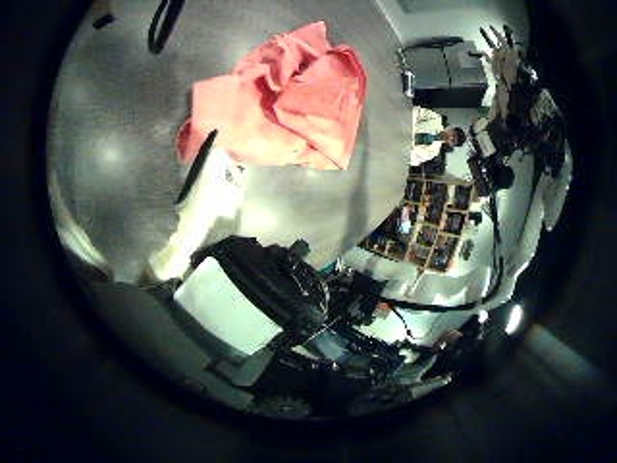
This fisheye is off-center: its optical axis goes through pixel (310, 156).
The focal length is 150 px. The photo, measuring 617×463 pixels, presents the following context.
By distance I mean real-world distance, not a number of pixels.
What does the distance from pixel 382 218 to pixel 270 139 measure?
2.159ft

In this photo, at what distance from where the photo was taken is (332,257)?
361mm

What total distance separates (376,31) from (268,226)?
32.52 inches

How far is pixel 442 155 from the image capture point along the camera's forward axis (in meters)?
1.667

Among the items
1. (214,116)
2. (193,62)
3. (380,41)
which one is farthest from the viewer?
(380,41)

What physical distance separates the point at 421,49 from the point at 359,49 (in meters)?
2.203

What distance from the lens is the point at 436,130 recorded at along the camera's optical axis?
1134 millimetres

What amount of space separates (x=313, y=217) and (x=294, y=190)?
8.6cm

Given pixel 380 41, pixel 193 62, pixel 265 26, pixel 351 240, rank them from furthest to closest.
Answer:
pixel 380 41
pixel 351 240
pixel 265 26
pixel 193 62

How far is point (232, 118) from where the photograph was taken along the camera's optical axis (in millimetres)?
114

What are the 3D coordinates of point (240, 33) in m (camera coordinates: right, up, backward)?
(-0.108, 0.186, -0.164)

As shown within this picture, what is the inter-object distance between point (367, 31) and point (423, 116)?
3.818ft

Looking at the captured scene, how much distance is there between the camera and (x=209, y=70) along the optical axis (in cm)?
14.8

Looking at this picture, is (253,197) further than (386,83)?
No

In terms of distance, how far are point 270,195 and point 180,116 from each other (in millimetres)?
173

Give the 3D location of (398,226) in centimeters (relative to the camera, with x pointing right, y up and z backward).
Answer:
(108.7, -87.9, -153.3)

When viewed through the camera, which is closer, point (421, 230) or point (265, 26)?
point (265, 26)

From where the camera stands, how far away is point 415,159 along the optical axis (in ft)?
3.940

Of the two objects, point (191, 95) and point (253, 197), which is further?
point (253, 197)

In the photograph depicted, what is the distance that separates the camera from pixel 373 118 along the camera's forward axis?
1.467 ft

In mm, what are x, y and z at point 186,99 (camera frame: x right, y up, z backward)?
(-153, 69, -135)

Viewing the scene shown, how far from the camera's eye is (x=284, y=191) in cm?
24.4

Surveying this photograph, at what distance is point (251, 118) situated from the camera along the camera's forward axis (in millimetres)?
148
